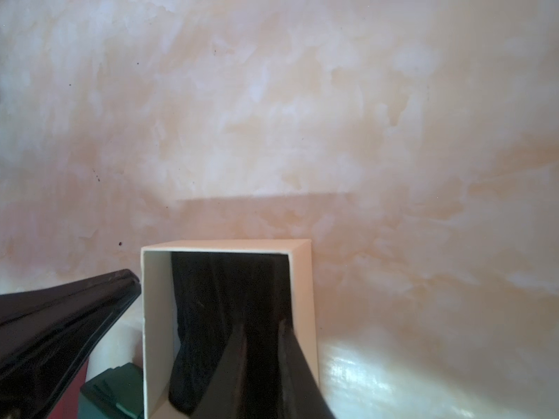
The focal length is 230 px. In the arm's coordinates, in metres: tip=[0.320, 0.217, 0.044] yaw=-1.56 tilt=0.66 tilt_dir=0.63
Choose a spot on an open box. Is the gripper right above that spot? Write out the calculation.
Open box: pixel (157, 327)
Going straight down, the gripper lands at: (275, 319)
Gap right in the picture ≈ -0.065 m
Gap up in the picture ≈ -0.011 m
Picture right, in the arm's axes = (cos(yaw), sin(yaw)) = (cos(-1.56), sin(-1.56)) = (0.011, -1.000)
Picture up, in the arm's axes = (-sin(yaw), cos(yaw)) = (1.000, 0.011)
Move = gap right × picture right + gap up × picture up = -0.065 × (0.011, -1.000) + (-0.011) × (1.000, 0.011) = (-0.012, 0.065) m
Target = tip + move = (0.320, 0.217) + (-0.012, 0.065) = (0.308, 0.282) m
Distance to move = √((-0.012)² + 0.065²) = 0.066 m
Lined up (within 0.02 m)? 0.066 ≥ 0.02, so no
